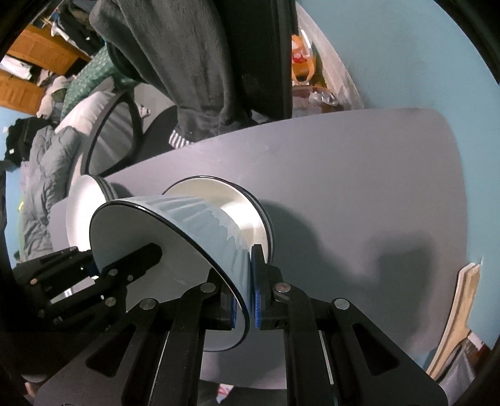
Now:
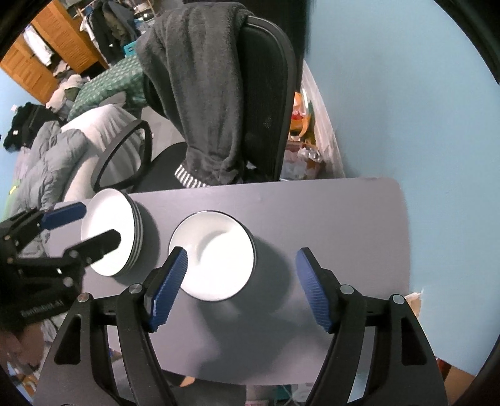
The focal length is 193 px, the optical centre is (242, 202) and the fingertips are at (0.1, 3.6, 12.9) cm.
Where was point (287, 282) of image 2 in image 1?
[315, 255]
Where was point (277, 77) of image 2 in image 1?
[263, 0]
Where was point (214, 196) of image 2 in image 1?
[208, 155]
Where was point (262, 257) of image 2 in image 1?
[281, 227]
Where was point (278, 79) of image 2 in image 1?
[263, 1]
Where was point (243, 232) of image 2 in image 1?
[245, 201]
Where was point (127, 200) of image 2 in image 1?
[98, 183]
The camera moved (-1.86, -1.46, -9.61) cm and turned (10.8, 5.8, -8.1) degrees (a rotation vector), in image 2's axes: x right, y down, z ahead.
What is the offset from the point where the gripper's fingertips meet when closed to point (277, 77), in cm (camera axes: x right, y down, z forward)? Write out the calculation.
Same point in image 1: (263, 0)
Lens distortion: too large to triangulate
Depth by eye ≈ 24.0 cm
Right of the camera ≈ 5.3 cm
Down from the camera ≈ -18.6 cm
From the fingertips = (right, down, depth) - fingertips = (5.3, -18.6, 24.0) - (0.1, 3.6, 12.9) = (5.2, -22.2, 11.1) cm
Would closing now pinch that exact spot? no
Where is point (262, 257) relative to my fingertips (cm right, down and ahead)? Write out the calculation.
Same point in image 1: (281, 227)
Lens distortion: small
Without the rotation = (281, 227) rotated by (-10.8, -5.8, 8.1) degrees = (256, 269)
Shift in y = 269 - 257 = 12 px
Pixels from centre = 269 - 202 = 67 px
Depth = (focal length * move down - pixels from centre * move ahead) / shift = (193 * (-1.46) - 67 * (-9.61)) / 12 = (-281.78 - (-643.87)) / 12 = 362.09 / 12 = 30.2 cm
Right of the camera ≈ 3.4 cm
Down from the camera ≈ 8.9 cm
From the fingertips = (right, down, depth) - fingertips = (3.4, 8.9, 30.2) - (0.1, 3.6, 12.9) = (3.3, 5.3, 17.3) cm
Would closing now pinch that exact spot? no
